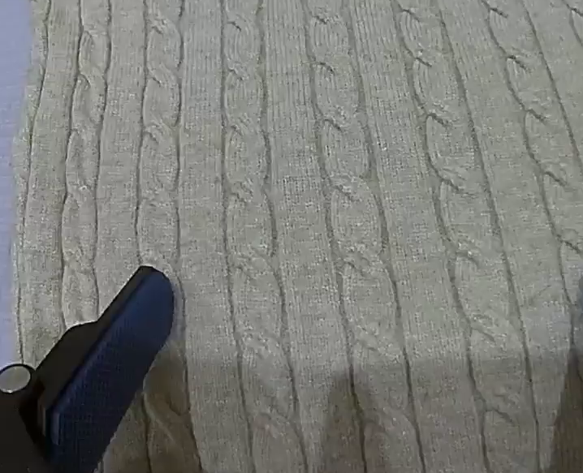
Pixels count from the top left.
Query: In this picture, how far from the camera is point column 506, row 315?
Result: approximately 10.9 centimetres
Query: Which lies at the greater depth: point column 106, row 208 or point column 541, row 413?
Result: point column 106, row 208
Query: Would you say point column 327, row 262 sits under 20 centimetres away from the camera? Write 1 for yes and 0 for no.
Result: 1
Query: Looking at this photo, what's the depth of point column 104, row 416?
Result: approximately 8.6 centimetres
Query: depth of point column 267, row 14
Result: approximately 14.4 centimetres
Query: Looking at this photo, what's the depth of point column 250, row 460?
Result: approximately 11.0 centimetres
